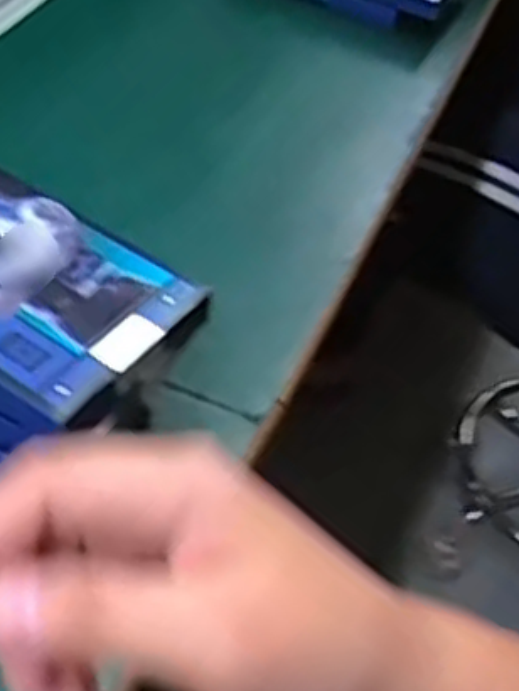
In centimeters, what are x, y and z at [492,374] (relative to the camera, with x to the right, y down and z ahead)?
(29.7, 3.6, 143.6)

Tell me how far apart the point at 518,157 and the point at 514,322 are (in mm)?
172

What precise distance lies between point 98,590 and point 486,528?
112.4 centimetres

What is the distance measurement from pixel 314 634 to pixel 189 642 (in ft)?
0.104

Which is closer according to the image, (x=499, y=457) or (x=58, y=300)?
(x=58, y=300)

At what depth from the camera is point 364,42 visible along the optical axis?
837mm

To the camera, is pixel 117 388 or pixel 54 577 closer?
pixel 54 577

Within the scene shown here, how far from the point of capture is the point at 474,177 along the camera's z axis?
1.100 meters

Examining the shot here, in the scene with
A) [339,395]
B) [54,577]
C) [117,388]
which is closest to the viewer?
[54,577]

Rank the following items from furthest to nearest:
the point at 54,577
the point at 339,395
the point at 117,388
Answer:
1. the point at 339,395
2. the point at 117,388
3. the point at 54,577

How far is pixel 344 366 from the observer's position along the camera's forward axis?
4.379 feet

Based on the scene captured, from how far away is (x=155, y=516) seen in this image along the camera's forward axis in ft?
0.886

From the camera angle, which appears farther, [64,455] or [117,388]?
[117,388]

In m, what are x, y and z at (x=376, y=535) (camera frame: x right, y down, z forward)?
(0.147, 0.240, 1.429)

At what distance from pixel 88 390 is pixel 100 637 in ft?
0.509

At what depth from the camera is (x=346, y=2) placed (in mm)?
821

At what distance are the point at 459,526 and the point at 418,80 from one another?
672mm

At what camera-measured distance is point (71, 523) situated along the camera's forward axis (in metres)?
0.270

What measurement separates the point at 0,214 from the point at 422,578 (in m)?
1.044

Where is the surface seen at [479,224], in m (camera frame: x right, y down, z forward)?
(0.218, -0.121, 1.103)

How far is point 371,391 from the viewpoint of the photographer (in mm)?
1353

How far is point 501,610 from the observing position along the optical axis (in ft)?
4.633

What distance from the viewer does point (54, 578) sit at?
0.267 metres
